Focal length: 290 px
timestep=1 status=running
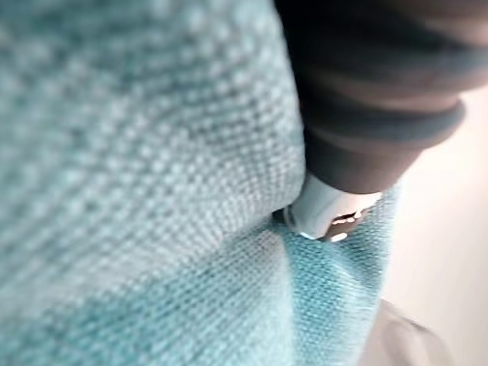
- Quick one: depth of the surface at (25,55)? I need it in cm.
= 4.1
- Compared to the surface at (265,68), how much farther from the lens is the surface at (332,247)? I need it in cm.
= 4.8
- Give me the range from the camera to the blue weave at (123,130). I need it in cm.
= 4.8
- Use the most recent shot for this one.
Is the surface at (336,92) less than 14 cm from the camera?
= Yes.
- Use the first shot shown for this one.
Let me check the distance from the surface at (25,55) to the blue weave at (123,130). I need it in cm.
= 1.6
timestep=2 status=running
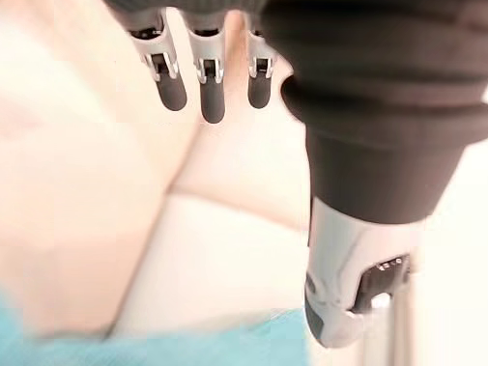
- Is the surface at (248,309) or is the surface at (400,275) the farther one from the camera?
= surface at (248,309)
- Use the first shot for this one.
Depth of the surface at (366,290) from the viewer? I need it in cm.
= 10.1
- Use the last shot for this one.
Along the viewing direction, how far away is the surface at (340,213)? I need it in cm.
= 6.9
